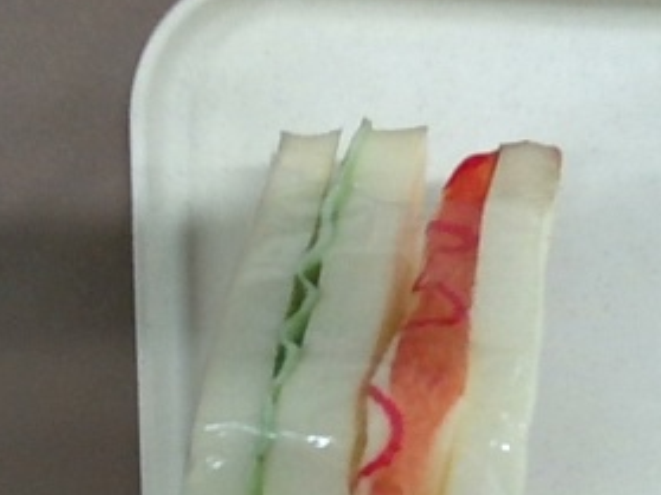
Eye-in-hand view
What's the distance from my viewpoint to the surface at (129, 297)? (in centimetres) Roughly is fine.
23 centimetres.
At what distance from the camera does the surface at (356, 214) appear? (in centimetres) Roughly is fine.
15 centimetres.
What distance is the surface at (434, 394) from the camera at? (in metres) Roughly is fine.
0.12 metres.
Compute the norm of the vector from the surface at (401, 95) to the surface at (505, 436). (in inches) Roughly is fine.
4 inches.
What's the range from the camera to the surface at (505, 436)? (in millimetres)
124 millimetres.
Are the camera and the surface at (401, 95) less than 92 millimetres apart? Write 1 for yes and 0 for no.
0
